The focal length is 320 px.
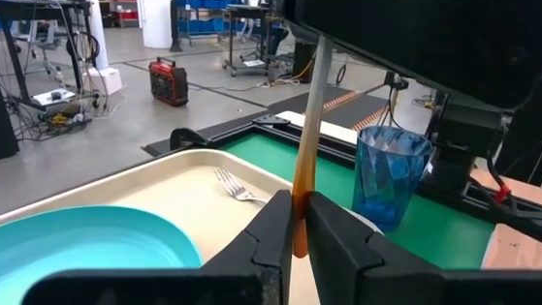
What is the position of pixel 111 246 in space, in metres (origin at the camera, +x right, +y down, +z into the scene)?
(-0.169, 0.100, 0.333)

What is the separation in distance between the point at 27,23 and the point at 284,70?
3.23m

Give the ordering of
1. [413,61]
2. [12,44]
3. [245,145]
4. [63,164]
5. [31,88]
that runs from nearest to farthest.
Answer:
[413,61] < [245,145] < [63,164] < [12,44] < [31,88]

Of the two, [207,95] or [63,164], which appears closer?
[63,164]

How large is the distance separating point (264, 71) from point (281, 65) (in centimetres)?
32.0

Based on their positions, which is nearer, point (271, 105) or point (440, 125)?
point (440, 125)

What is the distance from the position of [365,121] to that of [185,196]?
3015 millimetres

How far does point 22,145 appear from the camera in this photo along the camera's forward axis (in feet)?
8.20

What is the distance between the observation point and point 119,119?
10.086 ft

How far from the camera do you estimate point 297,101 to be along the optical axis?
3799mm

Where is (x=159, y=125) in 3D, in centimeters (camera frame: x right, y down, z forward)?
(-106.5, -26.0, 299.5)

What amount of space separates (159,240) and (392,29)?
1.042ft

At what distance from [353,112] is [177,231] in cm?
333.3

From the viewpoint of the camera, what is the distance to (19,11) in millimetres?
2634

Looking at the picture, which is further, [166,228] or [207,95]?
[207,95]

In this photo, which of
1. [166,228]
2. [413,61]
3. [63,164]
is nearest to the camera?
[413,61]

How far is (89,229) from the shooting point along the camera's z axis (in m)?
0.34

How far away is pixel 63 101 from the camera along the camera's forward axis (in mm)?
2991

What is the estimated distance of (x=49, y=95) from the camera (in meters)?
2.99

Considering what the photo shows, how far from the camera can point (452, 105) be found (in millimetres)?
416

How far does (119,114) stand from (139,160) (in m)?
1.07

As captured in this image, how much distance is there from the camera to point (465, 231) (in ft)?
1.33

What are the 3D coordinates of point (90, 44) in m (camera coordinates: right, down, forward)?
(-1.875, -1.130, 3.227)
